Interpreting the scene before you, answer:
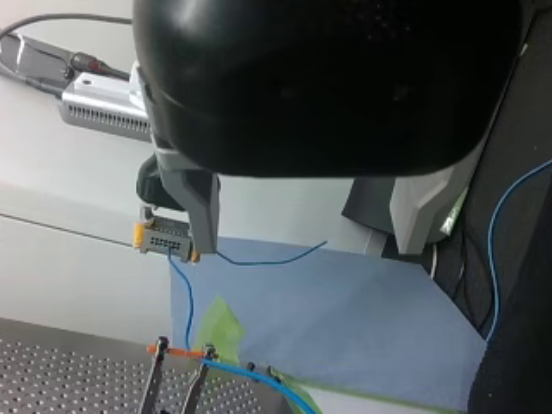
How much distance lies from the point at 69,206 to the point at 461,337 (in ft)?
3.086

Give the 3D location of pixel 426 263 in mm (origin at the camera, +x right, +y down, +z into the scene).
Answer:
(388, 144, 1352)

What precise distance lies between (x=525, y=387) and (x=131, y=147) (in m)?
1.009

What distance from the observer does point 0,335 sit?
598mm

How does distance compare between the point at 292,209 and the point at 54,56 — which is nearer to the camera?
the point at 54,56

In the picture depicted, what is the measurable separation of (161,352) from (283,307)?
0.741 meters

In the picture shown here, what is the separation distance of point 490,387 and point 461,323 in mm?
372

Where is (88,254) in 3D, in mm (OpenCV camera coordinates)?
(-397, 101, 1103)

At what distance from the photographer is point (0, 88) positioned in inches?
47.93

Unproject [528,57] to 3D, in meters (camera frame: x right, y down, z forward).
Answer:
(0.582, -0.343, 1.235)

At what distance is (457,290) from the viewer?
122.0cm

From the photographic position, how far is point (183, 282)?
1.011m

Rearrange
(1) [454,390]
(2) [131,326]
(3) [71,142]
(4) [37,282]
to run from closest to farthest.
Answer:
(1) [454,390], (4) [37,282], (2) [131,326], (3) [71,142]

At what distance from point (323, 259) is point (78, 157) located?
648mm

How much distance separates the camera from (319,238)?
144.4 cm

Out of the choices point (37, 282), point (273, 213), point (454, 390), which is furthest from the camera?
point (273, 213)

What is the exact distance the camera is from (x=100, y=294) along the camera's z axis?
1121mm

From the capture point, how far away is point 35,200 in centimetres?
118.9

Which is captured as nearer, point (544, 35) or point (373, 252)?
point (544, 35)

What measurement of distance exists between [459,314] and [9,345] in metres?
0.927

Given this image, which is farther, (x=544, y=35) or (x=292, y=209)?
(x=292, y=209)

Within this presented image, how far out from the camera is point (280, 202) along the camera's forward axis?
1.396 m

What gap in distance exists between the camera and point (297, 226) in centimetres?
142.0
